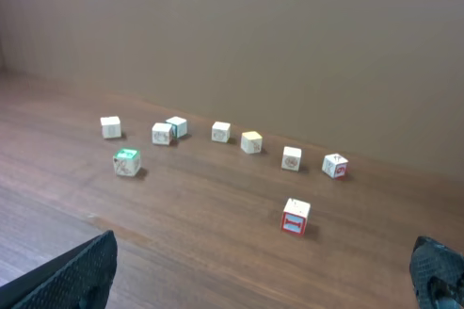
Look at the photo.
**Depth to the whitish drawn-on cube at (296, 215), please. Measure in millimeters. No need to be exact. Tell me briefly.**
Maybe 375 millimetres.

**How broad is the whitish drawn-on cube at (296, 215)? Measure in millimeters. No need to be exact. Answer in a sentence.**
I'd put it at 29 millimetres.

